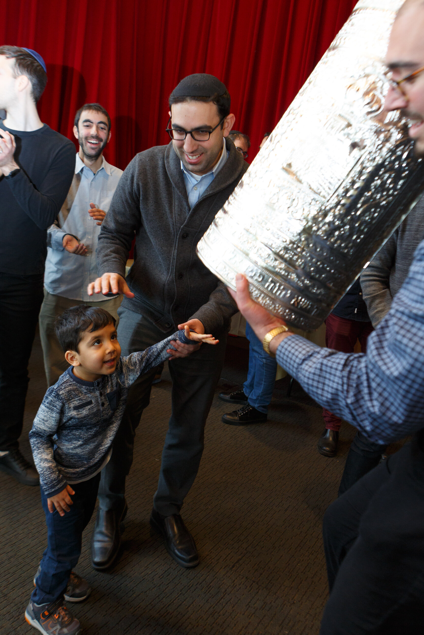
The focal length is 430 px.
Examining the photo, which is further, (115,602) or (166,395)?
(166,395)

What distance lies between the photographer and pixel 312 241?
679 mm

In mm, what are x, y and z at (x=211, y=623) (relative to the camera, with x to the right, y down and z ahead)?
(-2, 928, 1312)

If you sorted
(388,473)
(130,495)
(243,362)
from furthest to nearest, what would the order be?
(243,362)
(130,495)
(388,473)

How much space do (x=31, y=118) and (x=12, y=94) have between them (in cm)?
9

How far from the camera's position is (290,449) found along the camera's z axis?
236 centimetres

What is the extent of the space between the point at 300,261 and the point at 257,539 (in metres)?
1.38

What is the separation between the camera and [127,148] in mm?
3930

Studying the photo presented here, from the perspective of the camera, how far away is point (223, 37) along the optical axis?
360cm

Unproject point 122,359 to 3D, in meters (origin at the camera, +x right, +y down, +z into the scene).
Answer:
(-0.27, 0.13, 1.33)

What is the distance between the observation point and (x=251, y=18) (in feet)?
11.5

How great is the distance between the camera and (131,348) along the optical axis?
1475 millimetres

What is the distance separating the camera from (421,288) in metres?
0.56

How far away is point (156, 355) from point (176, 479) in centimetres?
52

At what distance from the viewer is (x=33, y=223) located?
63.9 inches

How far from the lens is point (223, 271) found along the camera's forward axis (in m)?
0.75

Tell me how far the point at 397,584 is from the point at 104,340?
34.5 inches

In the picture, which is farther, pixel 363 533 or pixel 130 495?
pixel 130 495

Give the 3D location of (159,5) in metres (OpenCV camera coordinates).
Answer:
(-0.45, -2.68, 3.71)

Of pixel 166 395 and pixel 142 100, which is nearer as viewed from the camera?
pixel 166 395

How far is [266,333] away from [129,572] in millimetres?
1131

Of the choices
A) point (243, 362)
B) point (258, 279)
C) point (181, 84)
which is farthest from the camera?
point (243, 362)

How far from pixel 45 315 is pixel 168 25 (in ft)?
9.80
